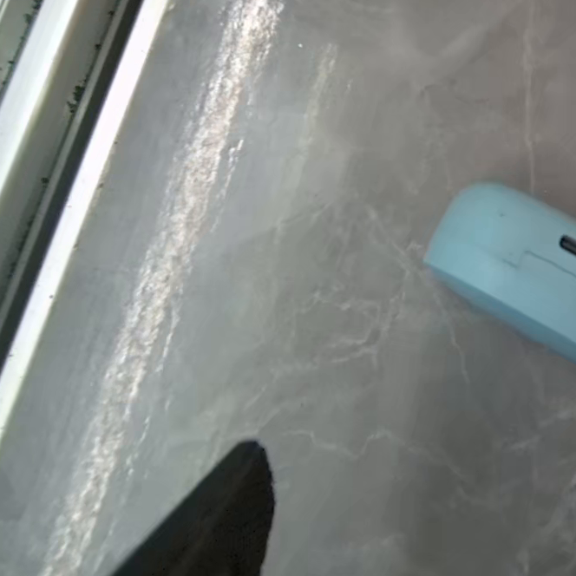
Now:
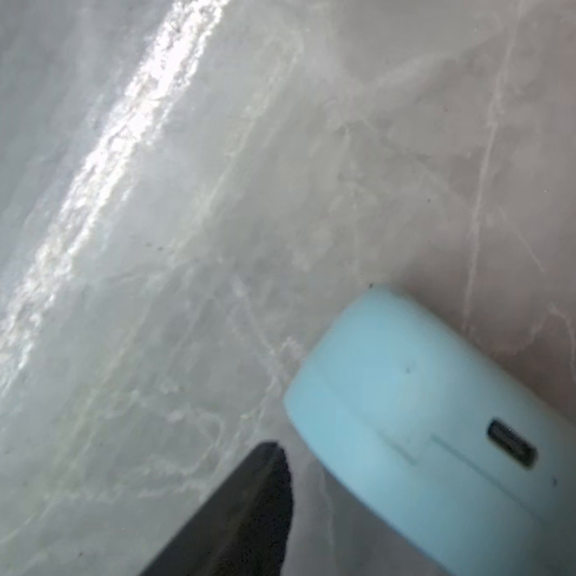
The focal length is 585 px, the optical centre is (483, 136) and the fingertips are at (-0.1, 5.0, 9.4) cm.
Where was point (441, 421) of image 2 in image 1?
[529, 241]
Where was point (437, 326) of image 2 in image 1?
[515, 191]
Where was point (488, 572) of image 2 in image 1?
out of view
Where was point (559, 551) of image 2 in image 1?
out of view
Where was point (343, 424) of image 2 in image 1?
[468, 254]
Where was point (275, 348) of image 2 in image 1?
[404, 250]
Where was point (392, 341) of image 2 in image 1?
[488, 201]
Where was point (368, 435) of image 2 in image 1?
[485, 256]
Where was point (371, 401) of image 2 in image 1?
[482, 237]
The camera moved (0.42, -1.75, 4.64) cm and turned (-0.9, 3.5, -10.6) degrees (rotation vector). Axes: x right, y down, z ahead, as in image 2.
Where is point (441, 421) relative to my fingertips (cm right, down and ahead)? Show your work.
Same point in image 1: (529, 241)
Lens distortion: small
With the camera's turn undone = (529, 241) rotated by (0.9, -3.5, 10.6) degrees = (474, 235)
Shift in y = 235 − 421 = -186 px
Pixels from centre = 235 − 136 = 99 px
Depth = (focal length × move down − pixels from centre × move ahead) / shift = (585 × (-1.75) − 99 × 4.64) / (-186) = (-1023.75 − 459.36) / (-186) = -1483.11 / (-186) = 8.0 cm
Right of the camera ≈ -0.6 cm
Down from the camera ≈ 3.6 cm
From the fingertips = (right, down, depth) − fingertips = (-0.6, 3.6, 8.0) − (-0.1, 5.0, 9.4) = (-0.5, -1.4, -1.4) cm
Between the fingers? no
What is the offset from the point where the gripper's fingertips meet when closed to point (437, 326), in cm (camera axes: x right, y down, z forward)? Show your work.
Same point in image 1: (515, 191)
Lens distortion: small
With the camera's turn undone = (515, 191) rotated by (0.9, -3.5, 10.6) degrees = (470, 183)
Shift in y = 183 − 326 = -143 px
Pixels from centre = 183 − 136 = 47 px
Depth = (focal length × move down − pixels from centre × move ahead) / shift = (585 × (-1.75) − 47 × 4.64) / (-143) = (-1023.75 − 218.08) / (-143) = -1241.83 / (-143) = 8.7 cm
Right of the camera ≈ -0.7 cm
Down from the camera ≈ 2.6 cm
From the fingertips = (right, down, depth) − fingertips = (-0.7, 2.6, 8.7) − (-0.1, 5.0, 9.4) = (-0.6, -2.4, -0.7) cm
Between the fingers? no
